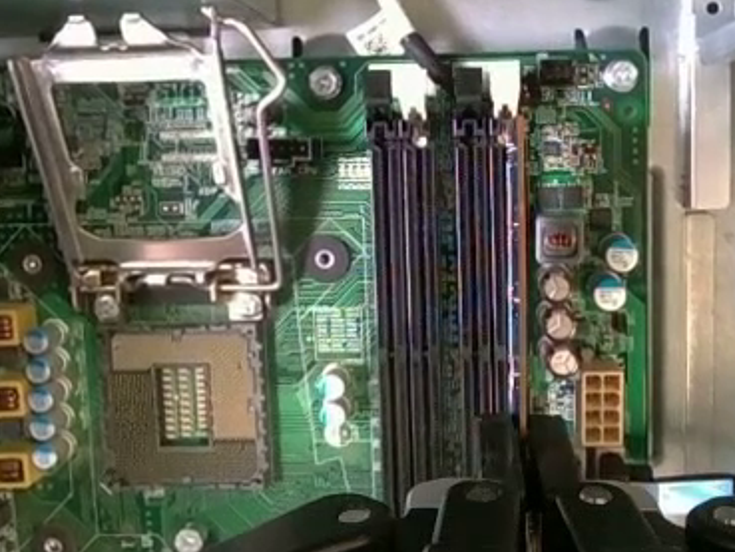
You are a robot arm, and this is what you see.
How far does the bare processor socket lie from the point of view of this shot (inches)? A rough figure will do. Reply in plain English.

Approximately 8 in.

